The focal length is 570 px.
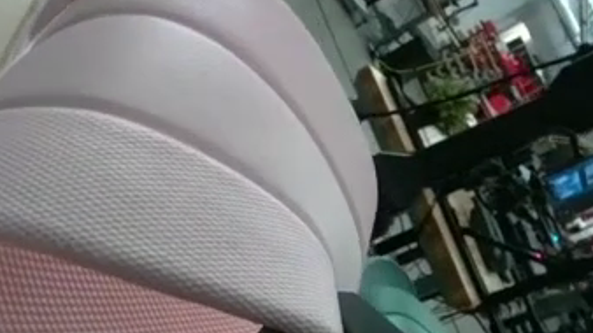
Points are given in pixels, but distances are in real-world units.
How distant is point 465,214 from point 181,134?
182.0 cm

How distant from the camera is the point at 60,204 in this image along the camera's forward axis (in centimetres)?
7.5

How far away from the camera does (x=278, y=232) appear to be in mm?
89

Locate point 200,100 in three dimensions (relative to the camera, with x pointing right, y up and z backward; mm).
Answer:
(-16, 11, -96)

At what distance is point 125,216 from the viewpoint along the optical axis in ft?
0.255

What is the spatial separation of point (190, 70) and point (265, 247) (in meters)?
0.034

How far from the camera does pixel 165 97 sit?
0.092 m

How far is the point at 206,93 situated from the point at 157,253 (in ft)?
0.104

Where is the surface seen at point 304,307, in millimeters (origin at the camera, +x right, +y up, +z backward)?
(1, -21, -83)

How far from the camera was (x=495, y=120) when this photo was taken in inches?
23.72

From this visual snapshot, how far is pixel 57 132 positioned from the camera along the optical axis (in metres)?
0.081

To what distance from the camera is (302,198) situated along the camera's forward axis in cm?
10.0

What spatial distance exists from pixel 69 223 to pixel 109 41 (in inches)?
1.42

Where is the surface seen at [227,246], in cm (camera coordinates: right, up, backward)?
(-1.0, -1.2, -8.2)

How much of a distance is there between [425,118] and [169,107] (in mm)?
1995

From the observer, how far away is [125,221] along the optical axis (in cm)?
7.7

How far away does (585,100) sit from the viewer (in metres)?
0.565

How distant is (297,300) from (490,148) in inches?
21.67
